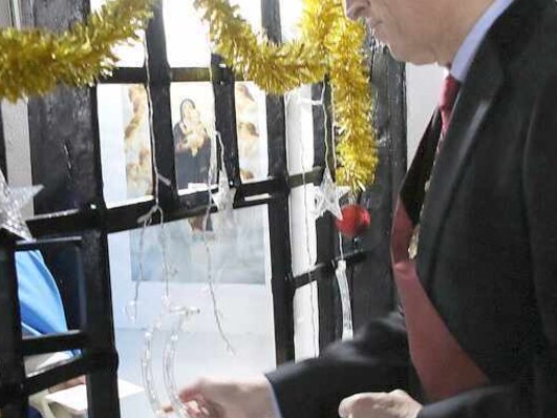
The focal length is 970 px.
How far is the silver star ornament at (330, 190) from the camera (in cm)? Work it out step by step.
Endpoints: (325, 166), (325, 214)
Physical size ≈ 9.6 cm
Apparent size = 214 − 166 = 48 px
Distance from the camera = focal length × physical size / apparent size = 970 × 9.6 / 48 = 194.0 cm
